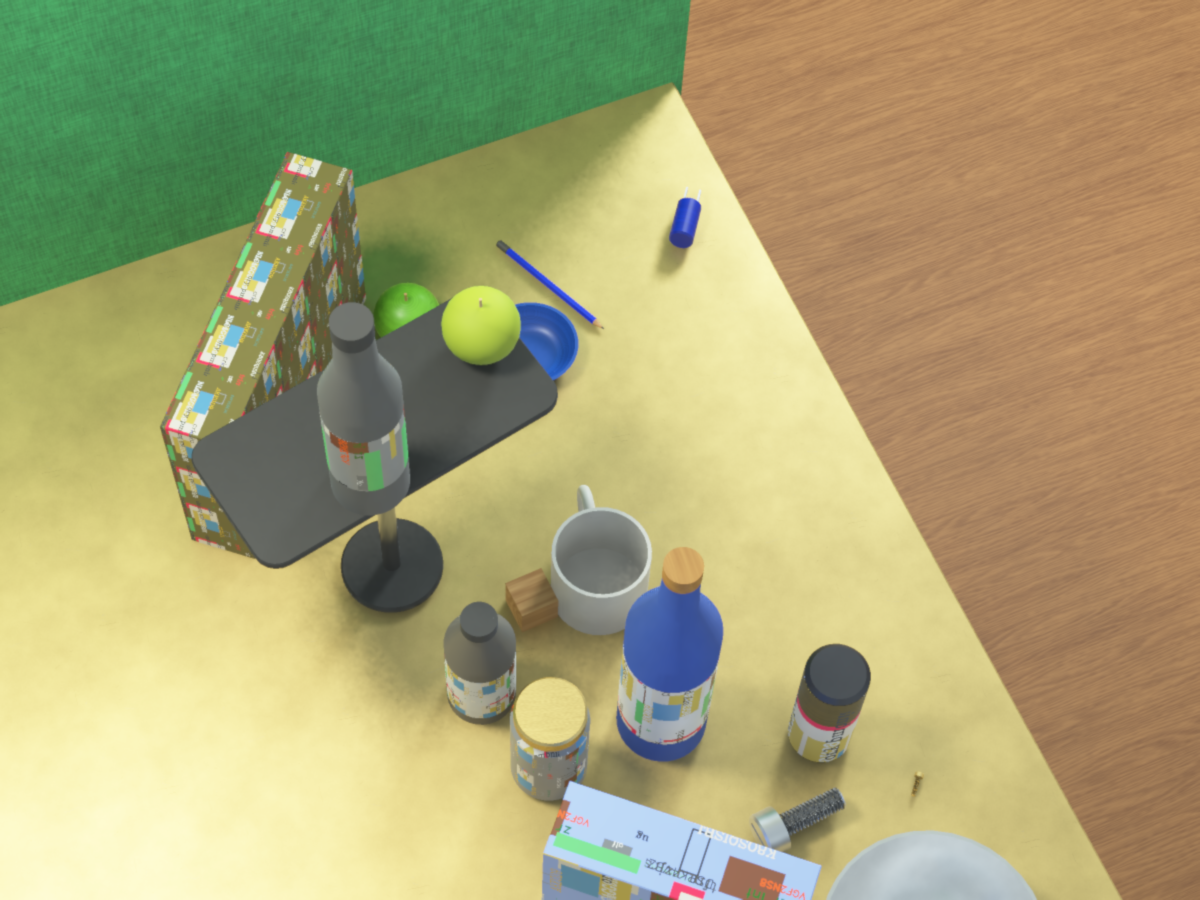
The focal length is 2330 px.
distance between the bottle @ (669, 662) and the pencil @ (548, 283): 0.5 m
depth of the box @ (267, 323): 1.9 m
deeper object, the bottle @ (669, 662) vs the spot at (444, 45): the spot at (444, 45)
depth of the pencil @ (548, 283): 2.2 m
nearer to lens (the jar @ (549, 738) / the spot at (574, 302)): the jar @ (549, 738)
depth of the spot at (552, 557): 1.9 m
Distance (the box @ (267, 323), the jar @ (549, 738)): 0.4 m
